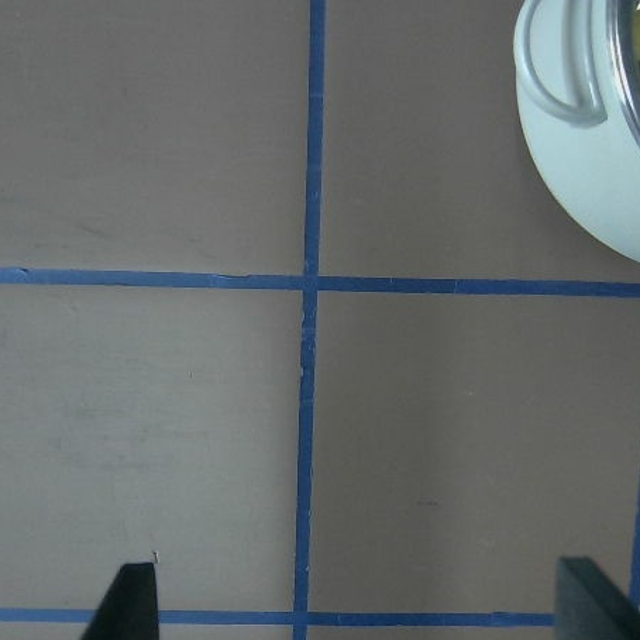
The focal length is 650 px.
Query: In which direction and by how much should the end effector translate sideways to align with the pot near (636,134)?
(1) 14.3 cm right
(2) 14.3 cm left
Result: (1) 14.3 cm right
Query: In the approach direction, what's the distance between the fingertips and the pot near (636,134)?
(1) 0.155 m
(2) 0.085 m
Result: (1) 0.155 m
